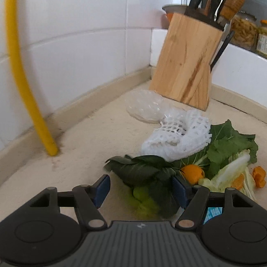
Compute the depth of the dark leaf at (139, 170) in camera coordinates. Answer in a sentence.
It's 139 mm away.
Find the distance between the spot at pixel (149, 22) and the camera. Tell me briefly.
About 351 mm.
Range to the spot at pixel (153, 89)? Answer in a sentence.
Its depth is about 373 mm.
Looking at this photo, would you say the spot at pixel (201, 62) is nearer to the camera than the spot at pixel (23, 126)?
No
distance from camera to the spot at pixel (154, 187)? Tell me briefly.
Depth: 137 mm.
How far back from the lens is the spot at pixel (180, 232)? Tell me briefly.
49 mm.
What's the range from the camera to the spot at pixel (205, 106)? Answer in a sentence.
The spot at pixel (205, 106) sits about 322 mm away.
